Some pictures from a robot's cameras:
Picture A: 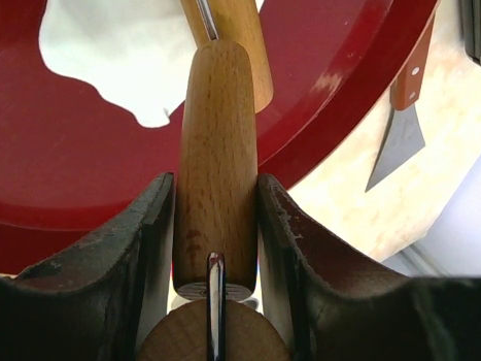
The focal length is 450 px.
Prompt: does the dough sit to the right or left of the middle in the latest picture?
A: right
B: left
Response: B

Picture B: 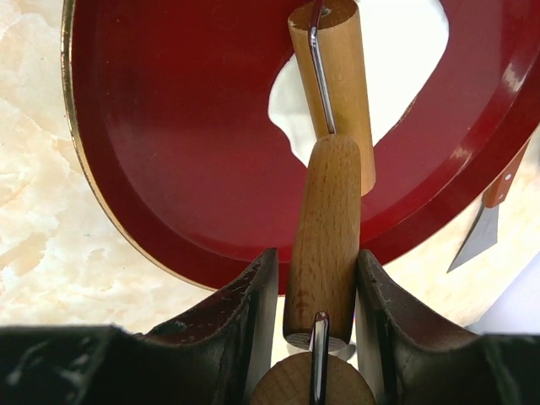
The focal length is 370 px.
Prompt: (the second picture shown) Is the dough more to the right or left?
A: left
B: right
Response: B

